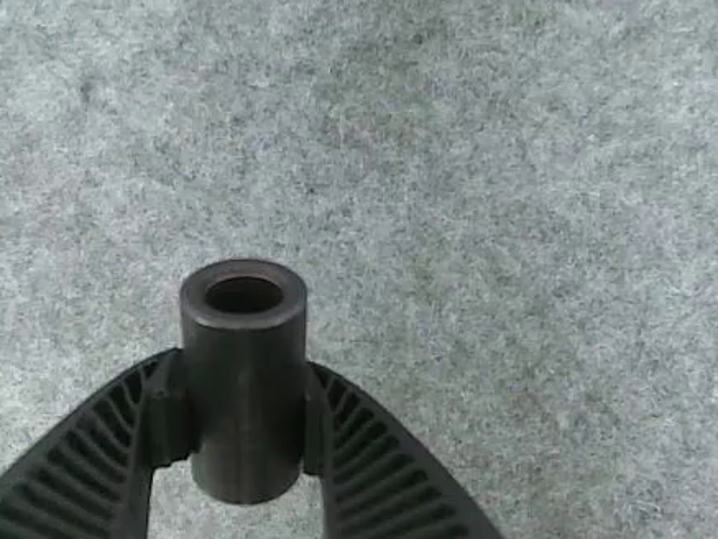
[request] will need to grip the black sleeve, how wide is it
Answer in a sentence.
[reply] My estimate is 19mm.
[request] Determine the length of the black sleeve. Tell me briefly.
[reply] About 43mm.
